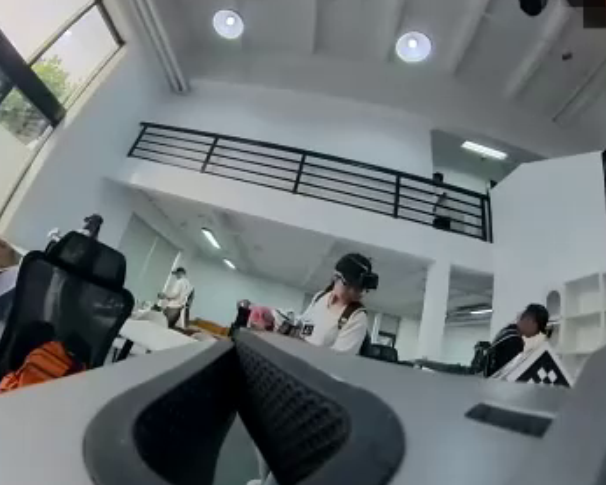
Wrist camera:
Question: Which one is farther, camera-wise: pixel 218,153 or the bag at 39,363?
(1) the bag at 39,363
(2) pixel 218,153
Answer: 2

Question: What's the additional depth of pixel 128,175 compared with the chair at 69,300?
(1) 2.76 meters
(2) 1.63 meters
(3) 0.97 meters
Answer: 1

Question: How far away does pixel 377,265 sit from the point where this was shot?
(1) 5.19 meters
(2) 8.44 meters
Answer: 1

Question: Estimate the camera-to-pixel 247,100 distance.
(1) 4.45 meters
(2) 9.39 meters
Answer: 1

